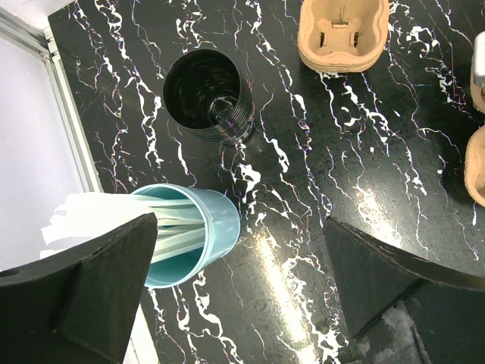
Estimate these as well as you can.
measured depth of the teal cup near (x=224, y=224) (cm) = 35.7
the black cup near (x=208, y=98) horizontal side vs hand = left
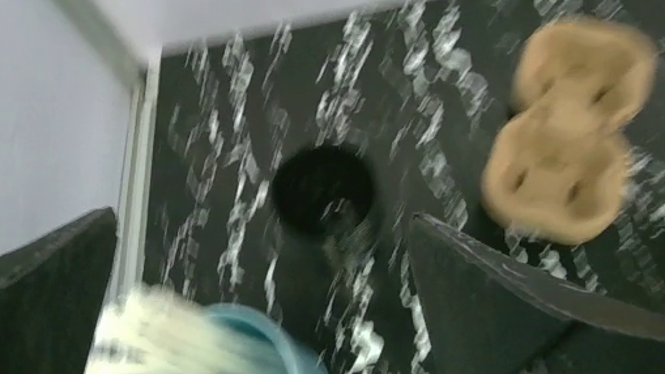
measured depth of the brown cup carrier near (x=558, y=164) (cm) = 47.7
the brown cup carrier near (x=558, y=164) horizontal side vs hand = right
